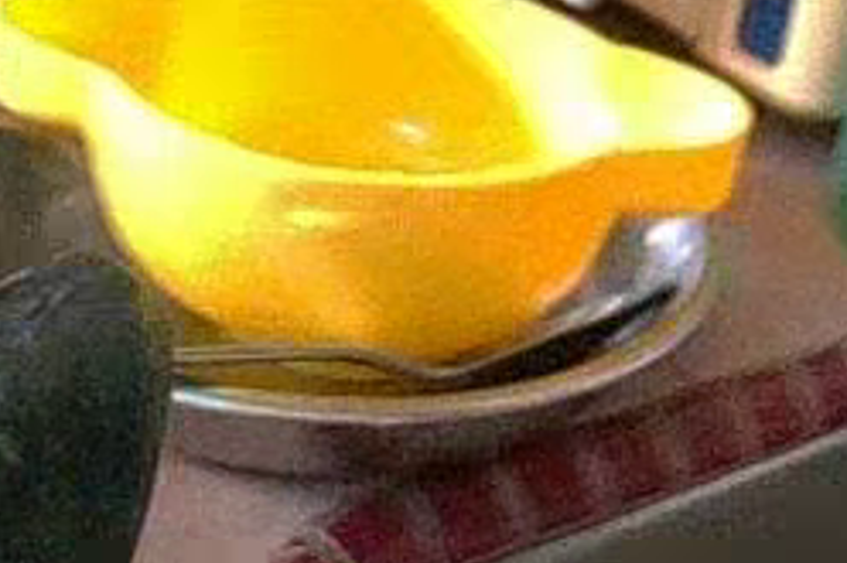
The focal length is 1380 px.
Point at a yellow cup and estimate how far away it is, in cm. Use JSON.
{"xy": [343, 216], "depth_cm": 22.8}
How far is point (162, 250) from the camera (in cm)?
23.4
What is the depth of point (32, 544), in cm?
7.5
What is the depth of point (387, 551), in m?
0.238
